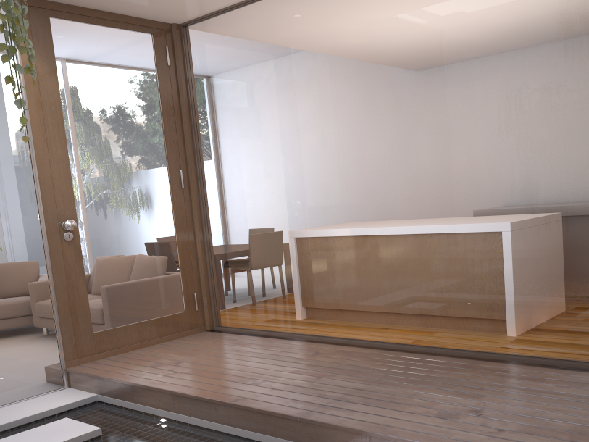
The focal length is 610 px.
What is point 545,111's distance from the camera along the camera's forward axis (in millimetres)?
3034

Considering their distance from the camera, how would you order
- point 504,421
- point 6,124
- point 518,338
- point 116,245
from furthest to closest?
point 116,245 → point 6,124 → point 518,338 → point 504,421

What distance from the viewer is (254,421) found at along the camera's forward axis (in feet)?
10.5

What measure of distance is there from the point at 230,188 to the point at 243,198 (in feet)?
0.55

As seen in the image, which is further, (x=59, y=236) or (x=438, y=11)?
(x=59, y=236)

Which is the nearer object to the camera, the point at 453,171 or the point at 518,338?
the point at 518,338

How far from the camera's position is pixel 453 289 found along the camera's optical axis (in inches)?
140

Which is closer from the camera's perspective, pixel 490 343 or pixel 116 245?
pixel 490 343

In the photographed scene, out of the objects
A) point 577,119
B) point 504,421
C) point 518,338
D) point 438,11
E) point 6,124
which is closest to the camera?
point 504,421

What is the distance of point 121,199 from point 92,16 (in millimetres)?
1286

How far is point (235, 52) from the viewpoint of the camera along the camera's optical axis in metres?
4.87

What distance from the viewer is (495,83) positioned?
10.7 feet

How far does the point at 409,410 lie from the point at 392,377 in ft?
1.83

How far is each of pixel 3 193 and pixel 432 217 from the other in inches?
108

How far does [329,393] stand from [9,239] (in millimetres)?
2460

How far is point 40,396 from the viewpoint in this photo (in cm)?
456

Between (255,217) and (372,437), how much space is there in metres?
2.55

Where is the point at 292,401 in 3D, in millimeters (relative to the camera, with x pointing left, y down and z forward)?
(-4, 925, 3180)

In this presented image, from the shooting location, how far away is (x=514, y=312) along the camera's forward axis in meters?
3.26

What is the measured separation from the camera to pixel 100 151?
492cm

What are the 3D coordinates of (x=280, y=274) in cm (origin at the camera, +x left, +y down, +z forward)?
(9, 41, 473)

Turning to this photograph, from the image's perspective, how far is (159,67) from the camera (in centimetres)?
524

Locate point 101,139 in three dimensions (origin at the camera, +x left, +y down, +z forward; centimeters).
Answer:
(133, -57, 493)
